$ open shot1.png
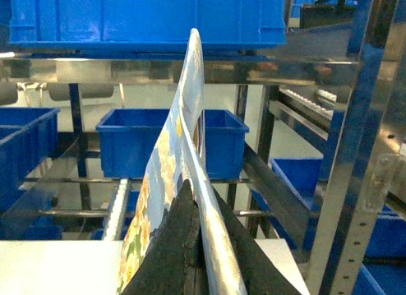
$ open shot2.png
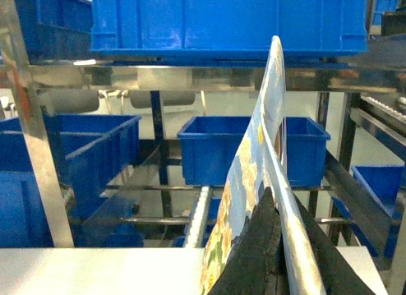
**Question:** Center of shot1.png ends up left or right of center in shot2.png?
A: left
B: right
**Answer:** B

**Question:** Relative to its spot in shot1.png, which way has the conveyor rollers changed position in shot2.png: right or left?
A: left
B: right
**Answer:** B

